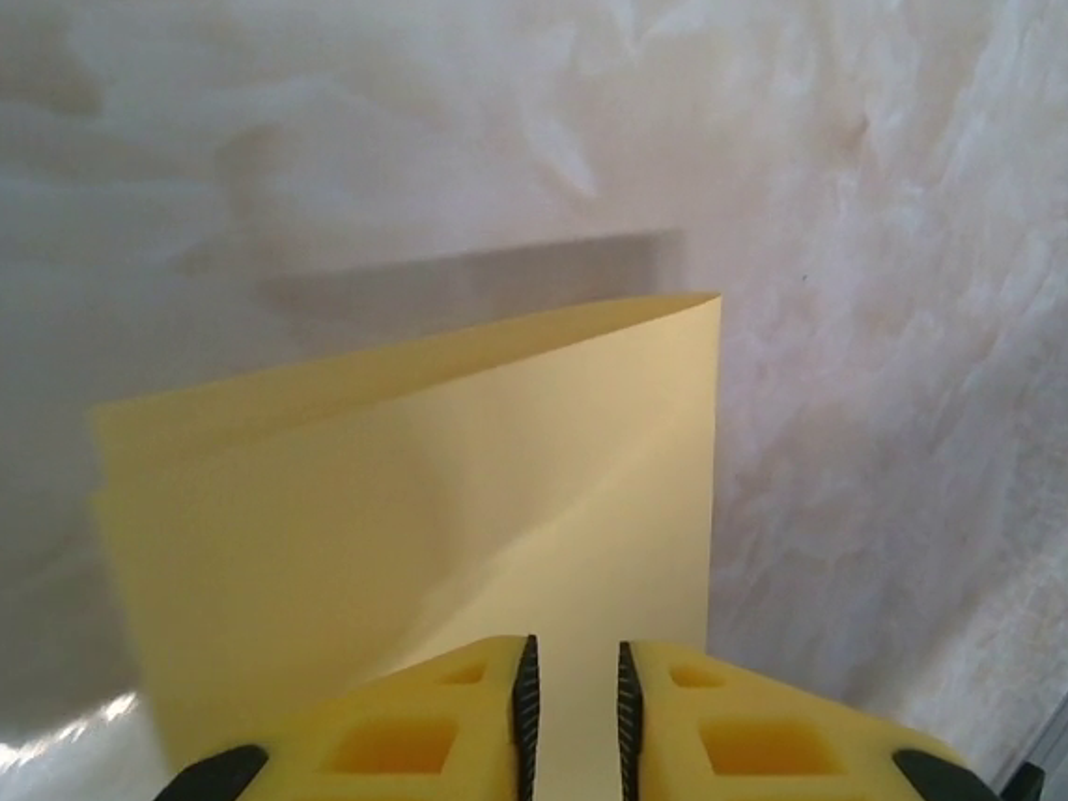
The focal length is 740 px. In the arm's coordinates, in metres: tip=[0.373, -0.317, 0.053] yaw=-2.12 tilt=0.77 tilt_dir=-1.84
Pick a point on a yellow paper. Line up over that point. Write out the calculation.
Yellow paper: pixel (318, 525)
Where the gripper would land: (489, 613)
Gap right in the image ≈ -0.024 m
Gap up in the image ≈ 0.020 m
Image right, in the arm's axes = (cos(yaw), sin(yaw)) = (cos(-2.12), sin(-2.12)) = (-0.522, -0.853)
Image up, in the arm's axes = (-sin(yaw), cos(yaw)) = (0.853, -0.522)
Move = gap right * image right + gap up * image up = -0.024 * (-0.522, -0.853) + 0.020 * (0.853, -0.522) = (0.030, 0.010) m
New position = tip + move = (0.373, -0.317) + (0.030, 0.010) = (0.403, -0.307) m
Length of the move = sqrt(0.030^2 + 0.010^2) = 0.032 m
Lined up to begin with (within 0.02 m)? 0.032 >= 0.02, so no
